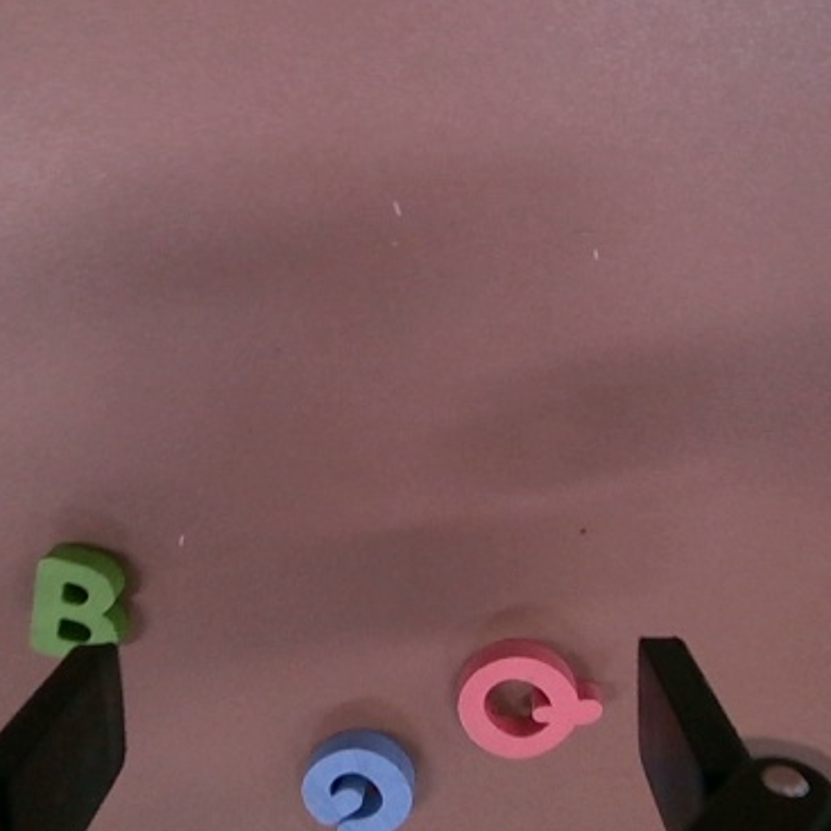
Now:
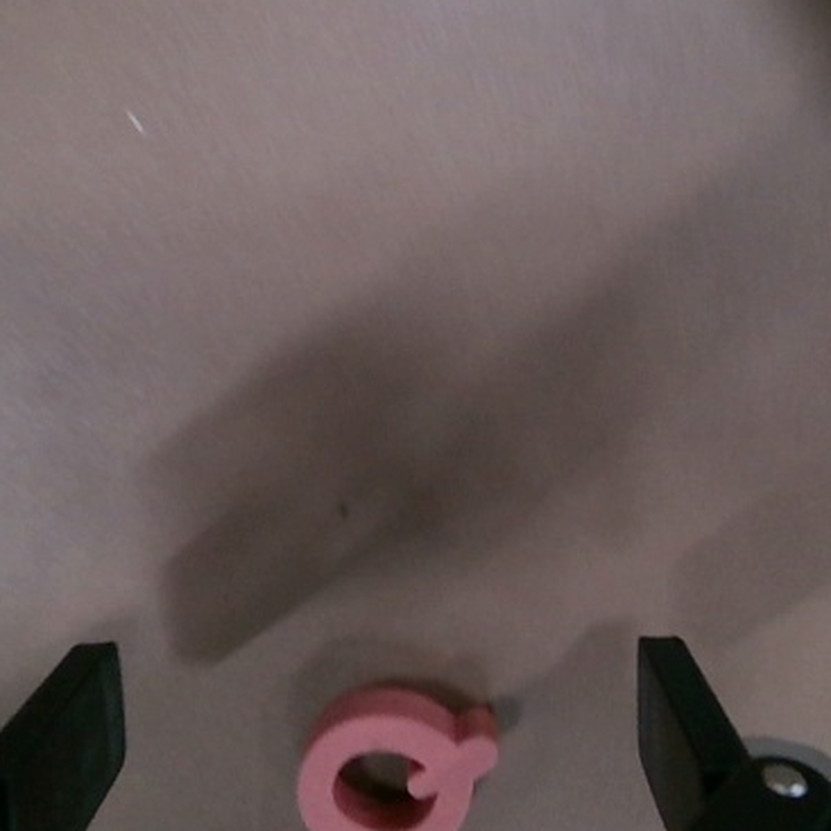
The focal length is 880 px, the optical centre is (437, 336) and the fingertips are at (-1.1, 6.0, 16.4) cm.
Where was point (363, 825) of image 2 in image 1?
[499, 728]
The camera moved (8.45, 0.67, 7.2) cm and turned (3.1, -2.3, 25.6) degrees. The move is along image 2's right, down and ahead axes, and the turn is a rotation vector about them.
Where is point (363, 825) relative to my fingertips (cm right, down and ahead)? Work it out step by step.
Match in image 1: (499, 728)
Lens distortion: small
Corrected for the turn = (499, 728) rotated by (-3.1, 2.3, -25.6) degrees = (715, 712)
Disparity in x = 715 - 363 = 352 px
Pixels from centre = 715 - 437 = 278 px
Depth = (focal length · move right - pixels from centre · move ahead) / disparity = (880 · 8.45 - 278 · 7.2) / 352 = (7436 - 2001.6) / 352 = 5434.4 / 352 = 15.4 cm
Right of the camera = (x - centre x) · depth / focal length = (363 - 437) · 15.4 / 880 = -1.3 cm
Down from the camera = (y - centre y) · depth / focal length = (825 - 336) · 15.4 / 880 = 8.6 cm
Offset = (right, down, depth) - fingertips = (-1.3, 8.6, 15.4) - (-1.1, 6.0, 16.4) = (-0.2, 2.6, -1.0) cm
Would closing now pinch that exact spot? no
